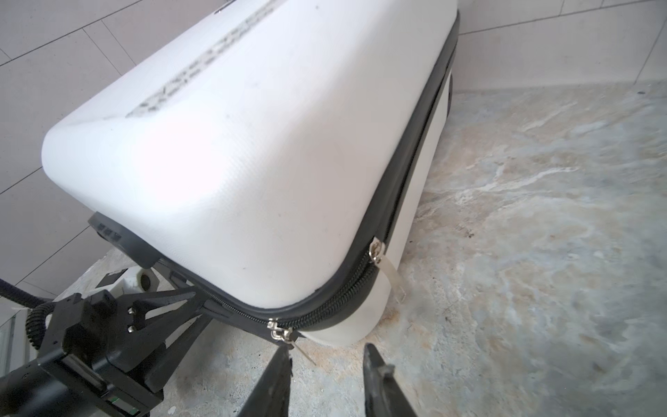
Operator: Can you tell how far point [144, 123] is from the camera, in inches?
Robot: Approximately 3.6 inches
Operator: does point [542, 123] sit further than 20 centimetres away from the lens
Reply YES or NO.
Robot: YES
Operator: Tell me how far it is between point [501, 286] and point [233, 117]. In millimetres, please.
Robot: Approximately 243 millimetres
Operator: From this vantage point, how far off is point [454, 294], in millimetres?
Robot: Approximately 215 millimetres
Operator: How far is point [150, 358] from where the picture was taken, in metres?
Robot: Approximately 0.190 metres
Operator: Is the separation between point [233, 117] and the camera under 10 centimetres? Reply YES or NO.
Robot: YES
